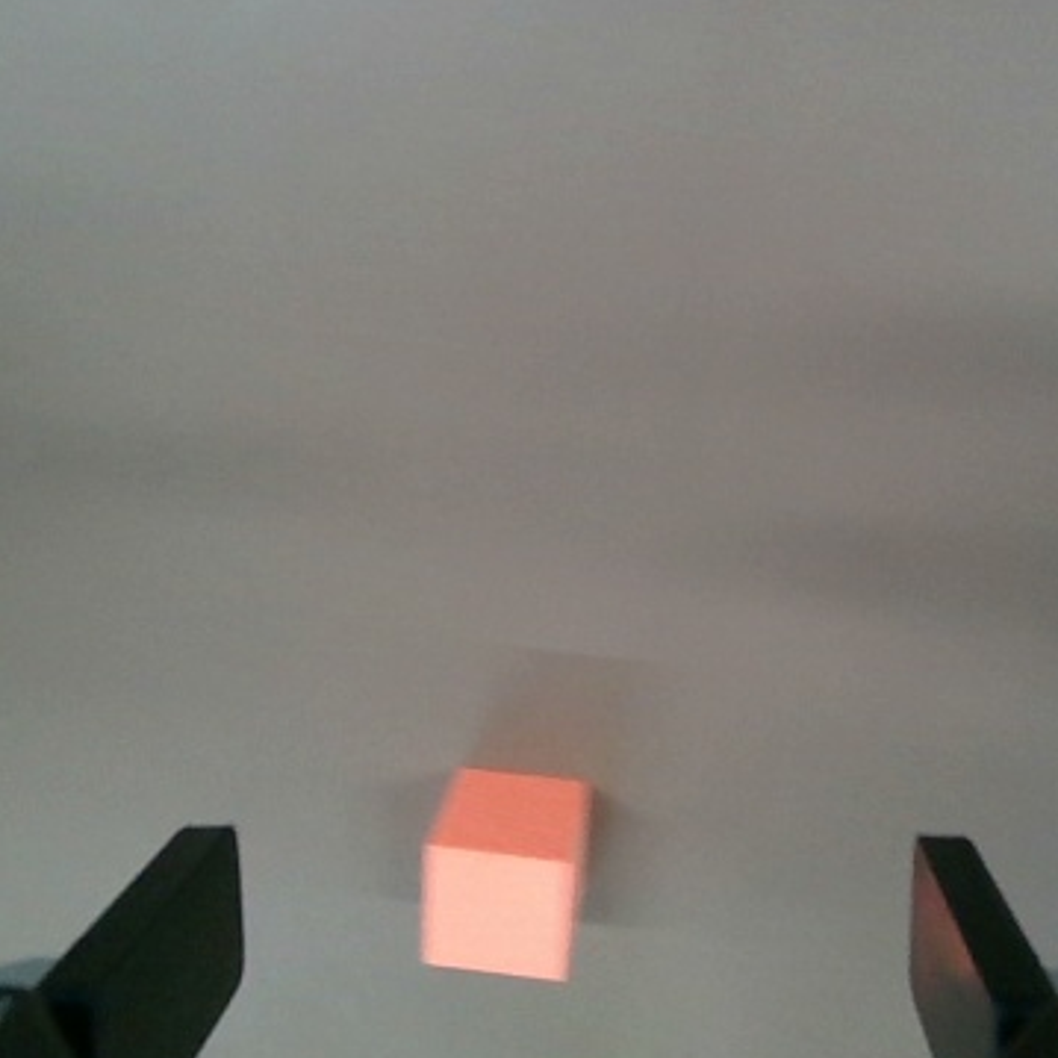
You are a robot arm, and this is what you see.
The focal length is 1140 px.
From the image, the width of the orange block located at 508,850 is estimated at 7 cm.
